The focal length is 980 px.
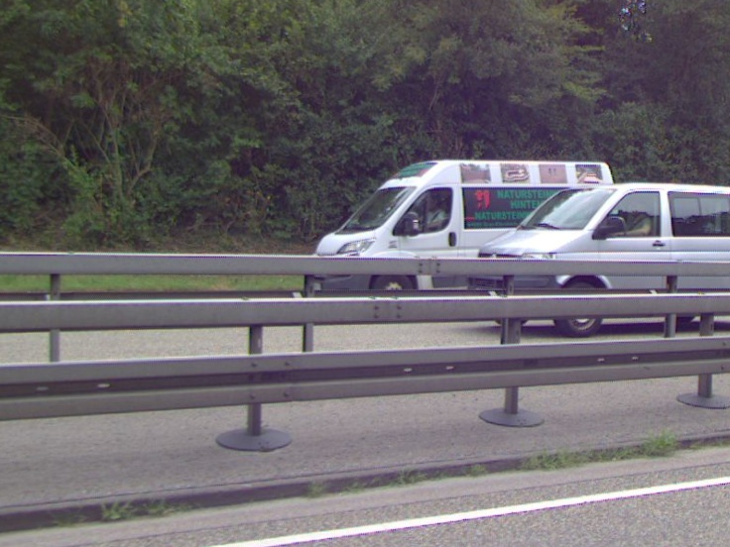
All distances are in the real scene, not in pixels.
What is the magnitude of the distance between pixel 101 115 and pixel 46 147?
351 cm

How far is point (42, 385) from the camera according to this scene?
601 cm

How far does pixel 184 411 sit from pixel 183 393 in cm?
100

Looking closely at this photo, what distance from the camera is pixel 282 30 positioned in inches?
1005

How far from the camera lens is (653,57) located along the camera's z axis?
3002 cm

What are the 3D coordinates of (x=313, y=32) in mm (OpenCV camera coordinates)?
(-1228, -5880, 25075)

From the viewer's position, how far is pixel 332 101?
26.7m

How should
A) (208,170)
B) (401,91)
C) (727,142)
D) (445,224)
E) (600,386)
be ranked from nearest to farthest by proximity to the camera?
(600,386) < (445,224) < (208,170) < (401,91) < (727,142)

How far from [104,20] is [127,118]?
13.5 ft

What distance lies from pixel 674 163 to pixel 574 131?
3768mm

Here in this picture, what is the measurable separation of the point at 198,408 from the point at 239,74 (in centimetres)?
1769

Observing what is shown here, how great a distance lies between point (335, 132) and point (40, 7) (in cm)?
699

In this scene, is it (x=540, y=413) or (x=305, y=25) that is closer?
(x=540, y=413)

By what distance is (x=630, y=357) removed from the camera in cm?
762

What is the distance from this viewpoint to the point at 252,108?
81.1ft

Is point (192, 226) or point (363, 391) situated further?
point (192, 226)

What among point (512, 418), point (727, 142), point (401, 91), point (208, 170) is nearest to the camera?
point (512, 418)

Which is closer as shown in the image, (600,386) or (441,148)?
(600,386)

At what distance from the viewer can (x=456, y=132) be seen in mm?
25937

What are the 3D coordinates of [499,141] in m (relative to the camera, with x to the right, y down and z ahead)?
(3.67, -3.47, 26.25)

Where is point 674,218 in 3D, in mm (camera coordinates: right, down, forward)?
(4049, -692, 12306)

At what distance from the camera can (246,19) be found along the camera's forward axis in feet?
77.0

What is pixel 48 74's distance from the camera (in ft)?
75.8
